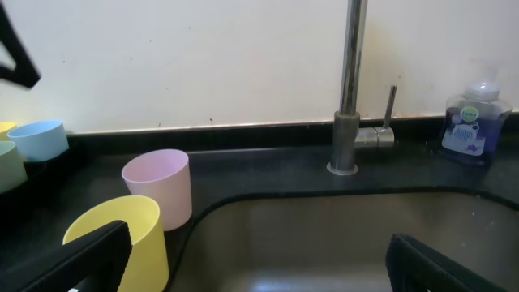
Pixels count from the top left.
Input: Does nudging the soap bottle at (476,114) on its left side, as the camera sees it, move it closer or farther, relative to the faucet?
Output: farther
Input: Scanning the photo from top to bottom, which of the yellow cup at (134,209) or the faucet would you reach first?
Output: the faucet
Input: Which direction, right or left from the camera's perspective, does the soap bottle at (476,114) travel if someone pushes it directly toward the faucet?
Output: left
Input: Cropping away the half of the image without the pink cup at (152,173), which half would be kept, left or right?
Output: left
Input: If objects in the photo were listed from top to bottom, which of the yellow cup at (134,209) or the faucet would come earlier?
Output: the faucet
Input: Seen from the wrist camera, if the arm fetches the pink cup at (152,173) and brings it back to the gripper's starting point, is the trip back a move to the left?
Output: no
